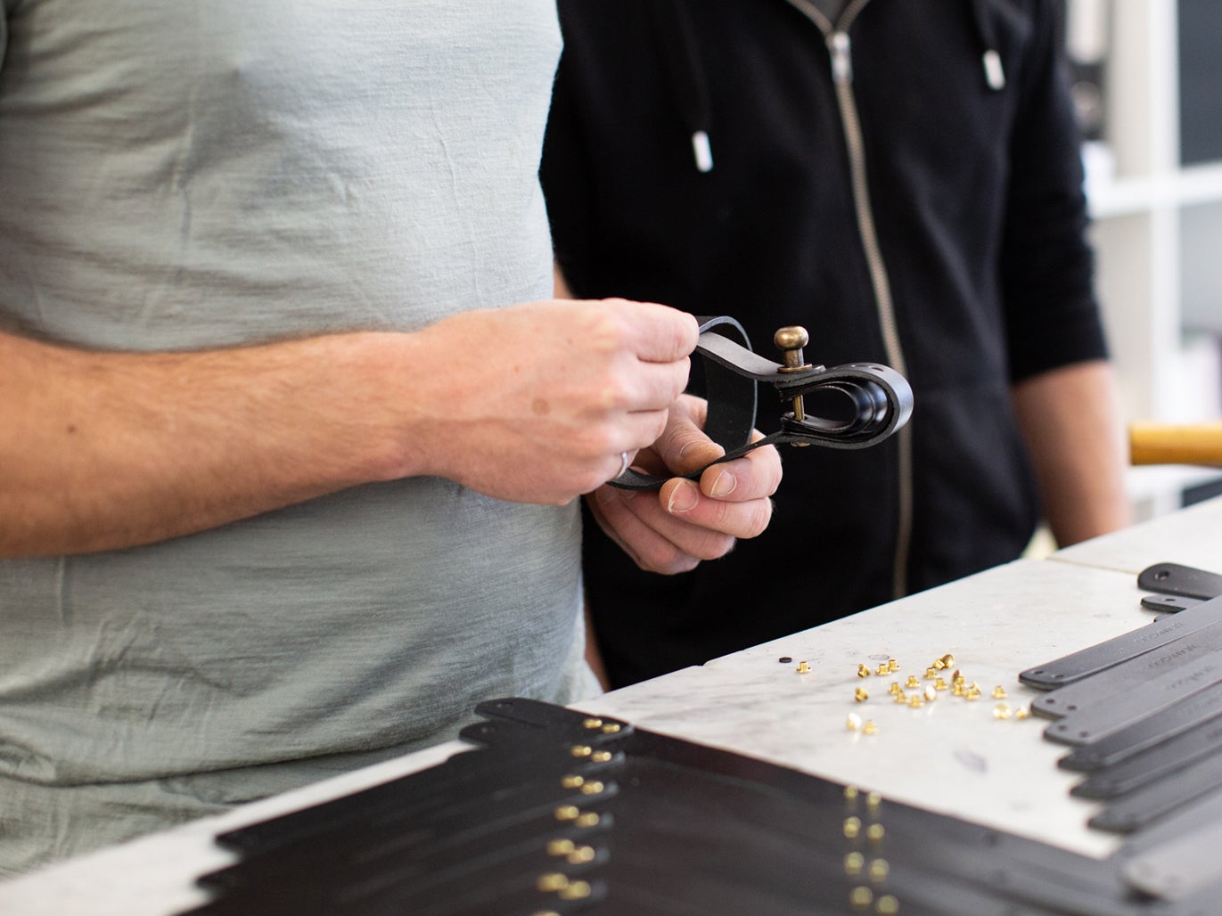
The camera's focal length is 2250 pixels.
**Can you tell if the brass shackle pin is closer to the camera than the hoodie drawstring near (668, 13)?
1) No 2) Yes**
2) Yes

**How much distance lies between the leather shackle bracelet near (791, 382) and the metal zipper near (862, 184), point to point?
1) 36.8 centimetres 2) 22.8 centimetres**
1) 36.8 centimetres

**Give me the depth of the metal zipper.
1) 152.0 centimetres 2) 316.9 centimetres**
1) 152.0 centimetres

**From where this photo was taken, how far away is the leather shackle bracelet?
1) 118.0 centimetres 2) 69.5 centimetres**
1) 118.0 centimetres

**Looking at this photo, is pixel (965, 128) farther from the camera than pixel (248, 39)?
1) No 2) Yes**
2) Yes

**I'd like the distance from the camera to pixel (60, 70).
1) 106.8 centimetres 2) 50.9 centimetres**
1) 106.8 centimetres

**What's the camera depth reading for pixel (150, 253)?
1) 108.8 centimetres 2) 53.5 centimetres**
1) 108.8 centimetres

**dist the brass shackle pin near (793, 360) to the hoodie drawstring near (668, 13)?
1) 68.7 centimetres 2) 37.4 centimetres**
2) 37.4 centimetres

